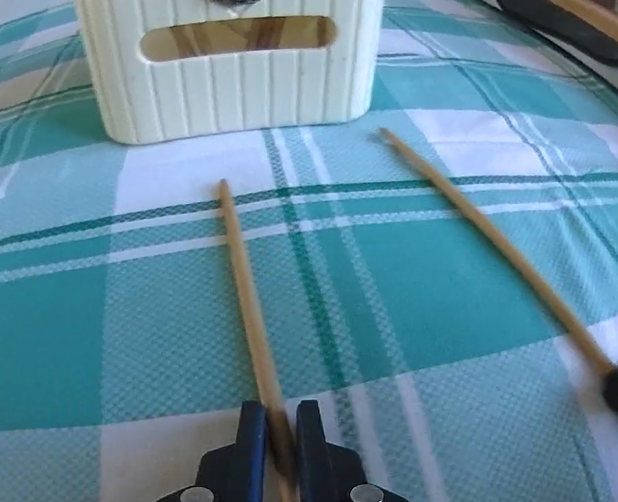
- the cloth at pixel x=5, y=333 distance from viewpoint: 0.13 meters
- the holder at pixel x=231, y=39 z distance from camera: 0.19 meters
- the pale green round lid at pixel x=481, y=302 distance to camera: no pale green round lid in this image
